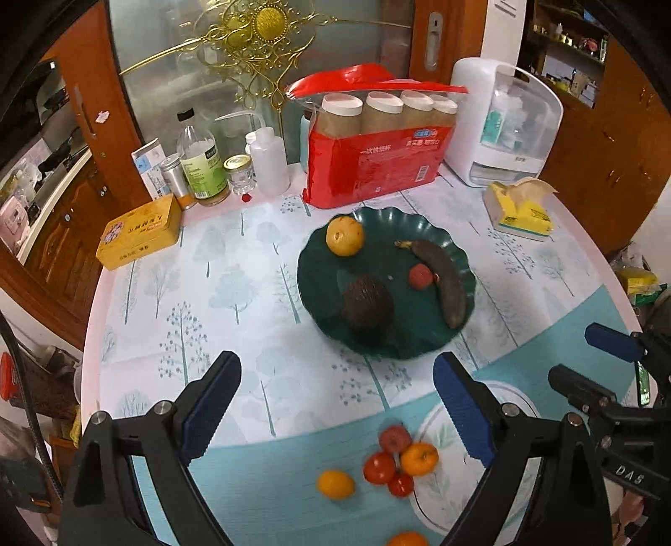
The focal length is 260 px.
### Of the two, point (242, 410) and point (476, 302), which one is farther back?
Point (476, 302)

### What distance separates the table at (176, 303) from the camera?
Approximately 327mm

### Which one is more in the foreground, point (457, 351) or point (282, 82)?
Point (457, 351)

### Is point (258, 312) nearer than 100mm to the camera or not? True or false?
False

### Give me the range from the camera to point (289, 180).
Approximately 461mm

### In this picture, how far from the camera is point (166, 267)?
Approximately 365mm

